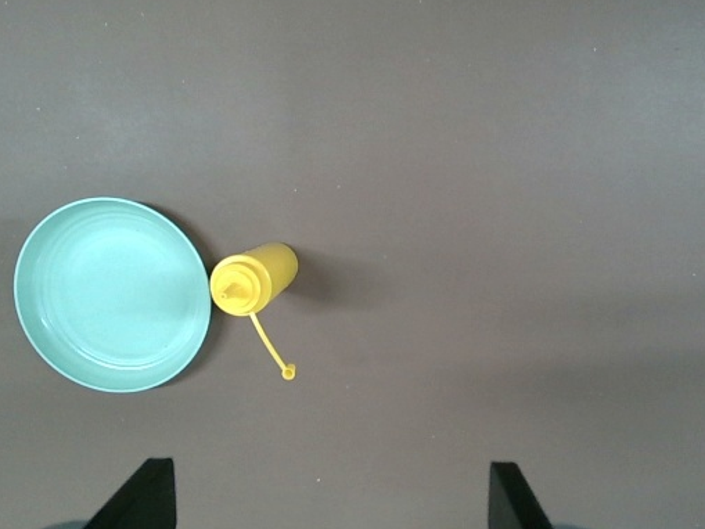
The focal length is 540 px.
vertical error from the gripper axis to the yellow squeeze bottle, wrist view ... 1.3 inches up
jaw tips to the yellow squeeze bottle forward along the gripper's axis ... 9.3 inches
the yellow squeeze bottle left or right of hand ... Left
